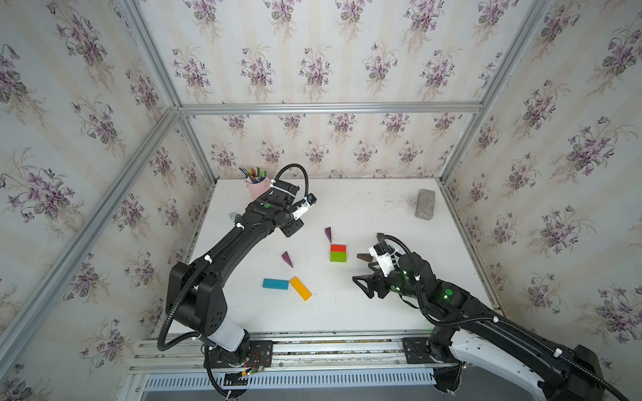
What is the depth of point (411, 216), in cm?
109.1
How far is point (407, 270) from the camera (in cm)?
57.9
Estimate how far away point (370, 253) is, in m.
0.69
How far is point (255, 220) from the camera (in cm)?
55.5
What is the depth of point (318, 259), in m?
0.94
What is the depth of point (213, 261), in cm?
45.9
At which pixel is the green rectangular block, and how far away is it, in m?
(335, 256), 0.939 m
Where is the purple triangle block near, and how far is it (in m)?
(285, 256), 0.931 m
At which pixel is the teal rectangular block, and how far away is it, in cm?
(283, 284), 88.5 cm
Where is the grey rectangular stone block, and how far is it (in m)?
(424, 206), 1.085 m
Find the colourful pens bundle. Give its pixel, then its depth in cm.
(256, 175), 109.1 cm
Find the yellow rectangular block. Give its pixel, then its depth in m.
(301, 289), 0.880 m
